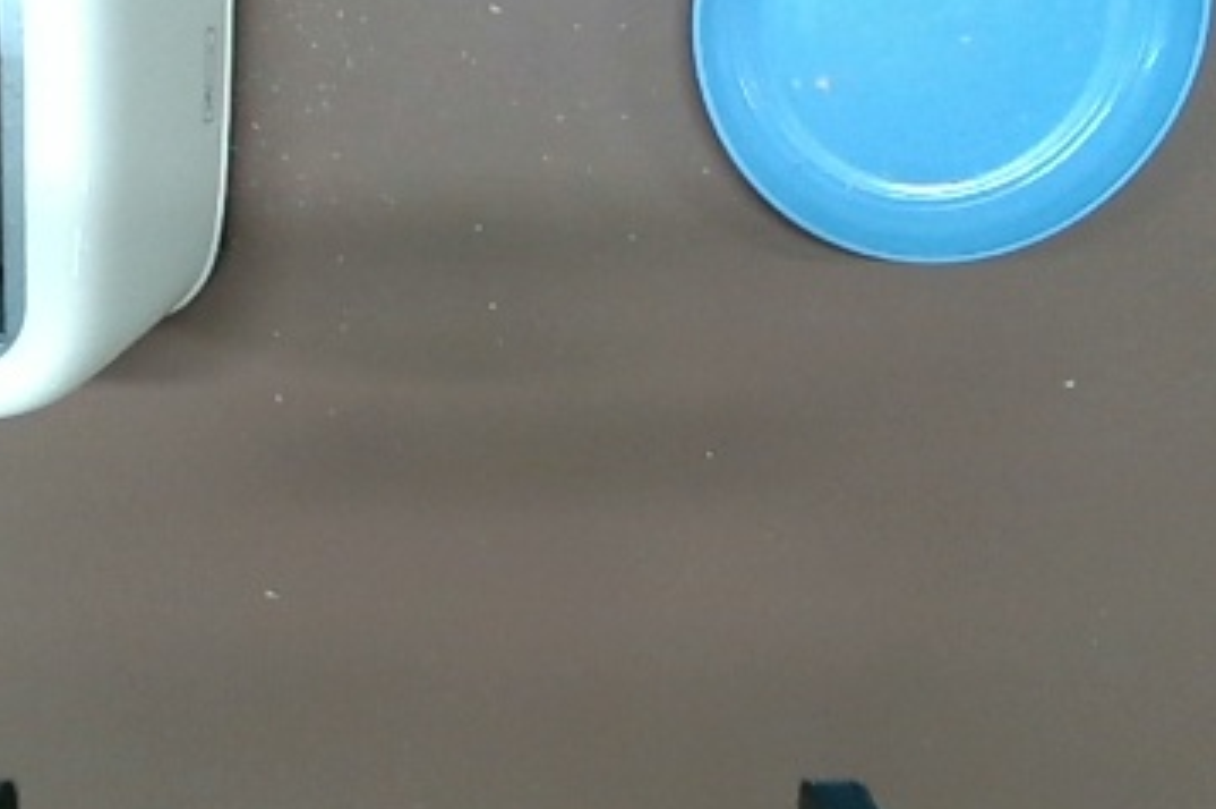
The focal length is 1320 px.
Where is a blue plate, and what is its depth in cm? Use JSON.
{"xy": [952, 1], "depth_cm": 52.7}
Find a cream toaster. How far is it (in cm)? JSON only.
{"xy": [113, 59], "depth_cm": 41.7}
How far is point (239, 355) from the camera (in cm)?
59.9
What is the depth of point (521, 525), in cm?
61.4
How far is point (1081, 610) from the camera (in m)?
0.607
